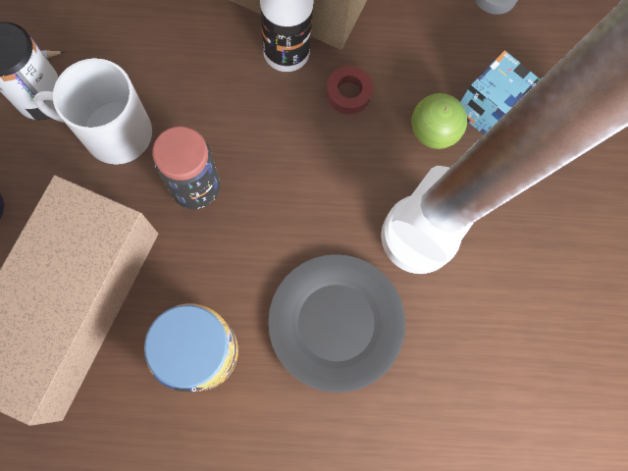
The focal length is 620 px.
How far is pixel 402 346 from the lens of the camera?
74.0cm

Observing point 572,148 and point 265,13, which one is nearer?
point 572,148

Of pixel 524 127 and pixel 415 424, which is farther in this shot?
pixel 415 424

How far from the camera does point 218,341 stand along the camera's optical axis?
0.623 m

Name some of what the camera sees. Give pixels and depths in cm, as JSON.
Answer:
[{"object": "can", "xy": [24, 71], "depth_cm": 68.2}, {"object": "mug", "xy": [98, 105], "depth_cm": 78.5}, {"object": "box", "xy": [64, 295], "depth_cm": 64.2}, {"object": "plate", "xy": [337, 323], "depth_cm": 73.9}]

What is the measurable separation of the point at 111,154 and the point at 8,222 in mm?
152

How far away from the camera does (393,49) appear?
0.834m

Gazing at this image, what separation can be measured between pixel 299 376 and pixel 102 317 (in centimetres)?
23.1

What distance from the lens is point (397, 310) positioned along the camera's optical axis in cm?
73.7

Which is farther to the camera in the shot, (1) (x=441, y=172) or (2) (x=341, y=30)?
(2) (x=341, y=30)

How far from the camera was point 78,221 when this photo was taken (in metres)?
0.661

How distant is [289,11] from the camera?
0.693 metres

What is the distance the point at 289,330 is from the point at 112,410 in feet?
0.727

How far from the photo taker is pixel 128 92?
756mm

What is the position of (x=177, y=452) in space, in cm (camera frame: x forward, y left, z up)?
(70.0, 15.5, -24.6)

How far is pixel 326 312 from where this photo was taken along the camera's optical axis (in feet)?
2.434

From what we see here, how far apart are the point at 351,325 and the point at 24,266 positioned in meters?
0.367

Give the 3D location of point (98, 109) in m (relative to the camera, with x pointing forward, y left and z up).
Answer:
(0.790, 0.274, 0.161)
